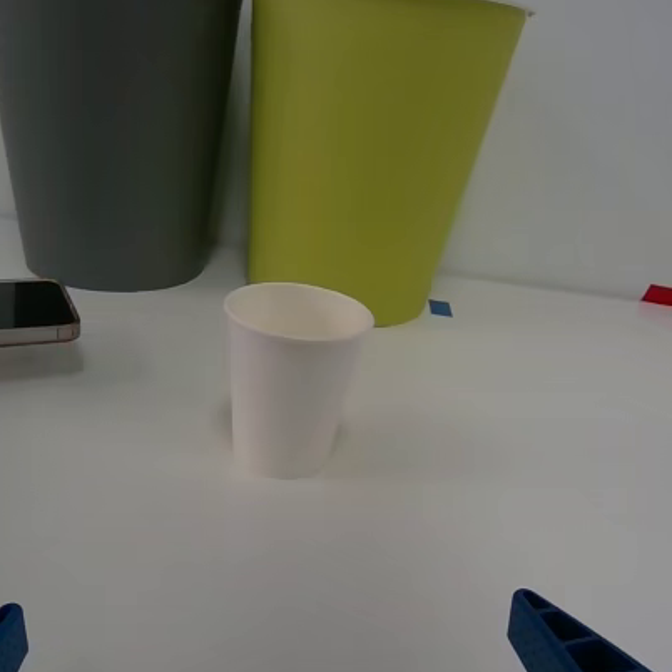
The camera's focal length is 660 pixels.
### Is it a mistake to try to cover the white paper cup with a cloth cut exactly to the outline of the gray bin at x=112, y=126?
no

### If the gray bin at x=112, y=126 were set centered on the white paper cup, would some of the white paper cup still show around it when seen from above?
no

